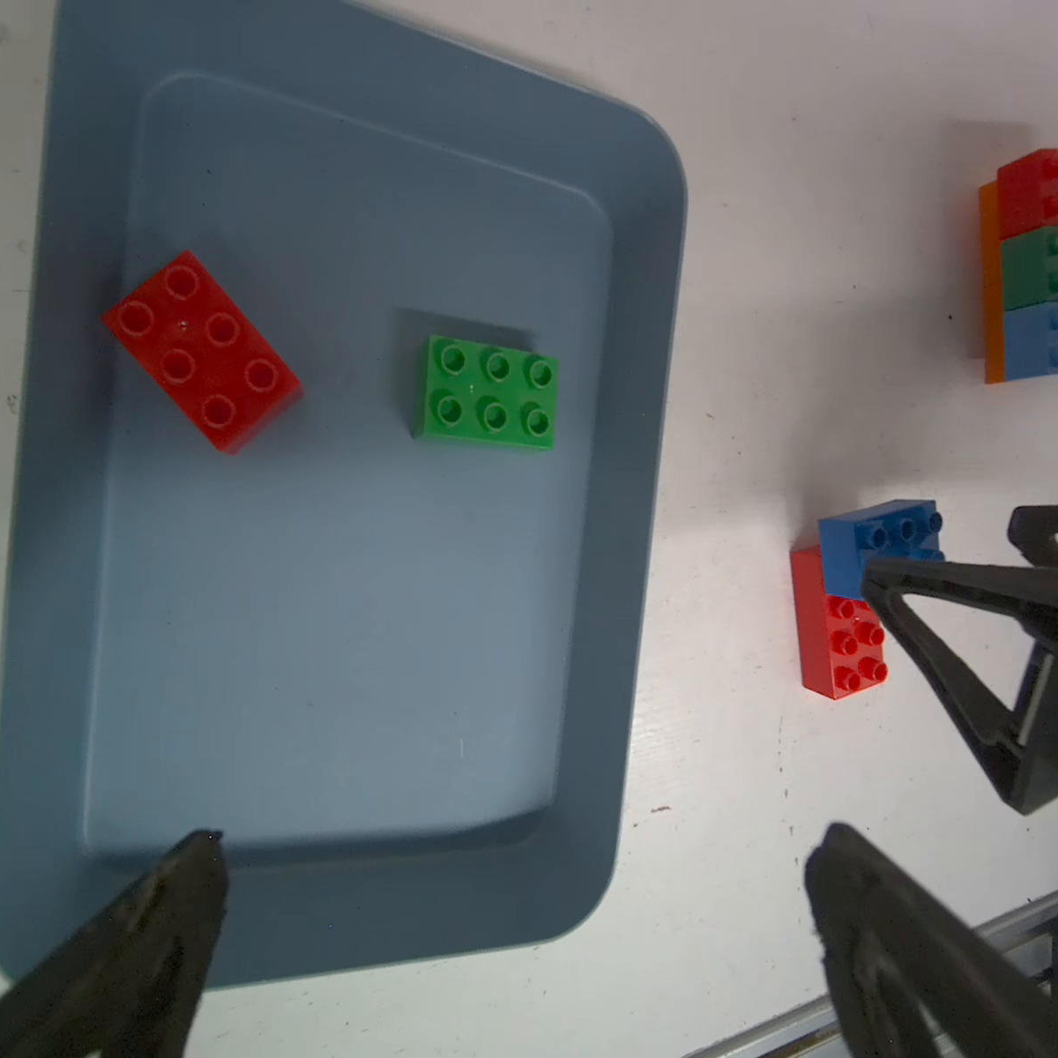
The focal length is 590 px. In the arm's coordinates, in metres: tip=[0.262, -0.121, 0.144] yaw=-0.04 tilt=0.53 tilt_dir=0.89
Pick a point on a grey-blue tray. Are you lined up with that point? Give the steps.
Grey-blue tray: at (328, 642)
Spot straight below the gripper: (406, 644)
Offset right in the image ≈ -0.028 m
Offset up in the image ≈ 0.004 m
Image right, in the arm's axes = (cos(yaw), sin(yaw)) = (cos(-0.04), sin(-0.04)) = (0.999, -0.040)
Image up, in the arm's axes = (-sin(yaw), cos(yaw)) = (0.040, 0.999)
Move = offset right × image right + offset up × image up = -0.028 × (0.999, -0.040) + 0.004 × (0.040, 0.999) = (-0.028, 0.005) m
New position = tip + move = (0.262, -0.121) + (-0.028, 0.005) = (0.234, -0.116) m
Distance to move = √((-0.028)² + 0.005²) = 0.028 m
Lined up (within 0.02 m)? 0.028 ≥ 0.02, so no
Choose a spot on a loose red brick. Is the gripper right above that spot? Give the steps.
Loose red brick: at (200, 349)
Spot straight below the gripper: (406, 644)
Offset right in the image ≈ -0.063 m
Offset up in the image ≈ 0.095 m
Image right, in the arm's axes = (cos(yaw), sin(yaw)) = (cos(-0.04), sin(-0.04)) = (0.999, -0.040)
Image up, in the arm's axes = (-sin(yaw), cos(yaw)) = (0.040, 0.999)
Move = offset right × image right + offset up × image up = -0.063 × (0.999, -0.040) + 0.095 × (0.040, 0.999) = (-0.059, 0.097) m
New position = tip + move = (0.262, -0.121) + (-0.059, 0.097) = (0.203, -0.024) m
Distance to move = √((-0.059)² + 0.097²) = 0.114 m
Lined up (within 0.02 m)? 0.114 ≥ 0.02, so no
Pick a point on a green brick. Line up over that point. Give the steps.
Green brick: at (489, 393)
Spot straight below the gripper: (406, 644)
Offset right in the image ≈ 0.028 m
Offset up in the image ≈ 0.086 m
Image right, in the arm's axes = (cos(yaw), sin(yaw)) = (cos(-0.04), sin(-0.04)) = (0.999, -0.040)
Image up, in the arm's axes = (-sin(yaw), cos(yaw)) = (0.040, 0.999)
Move = offset right × image right + offset up × image up = 0.028 × (0.999, -0.040) + 0.086 × (0.040, 0.999) = (0.031, 0.085) m
New position = tip + move = (0.262, -0.121) + (0.031, 0.085) = (0.293, -0.036) m
Distance to move = √(0.031² + 0.085²) = 0.090 m
Lined up before moving (within 0.02 m)? 0.090 ≥ 0.02, so no
